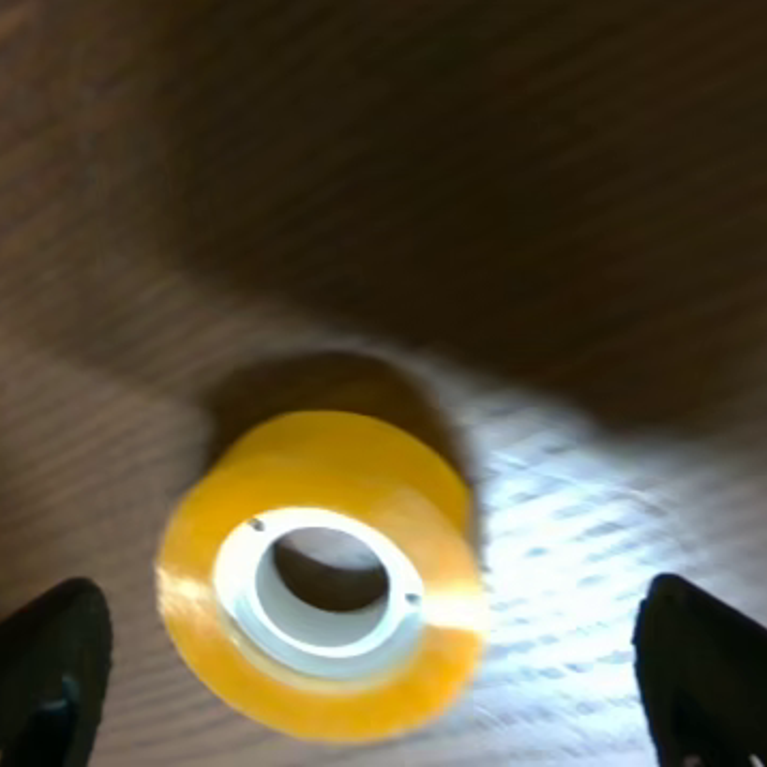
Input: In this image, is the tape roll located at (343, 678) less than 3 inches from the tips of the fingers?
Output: Yes.
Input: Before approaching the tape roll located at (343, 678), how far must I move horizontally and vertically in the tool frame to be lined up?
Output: Left by 0.1 inches / down by 1.0 inches.
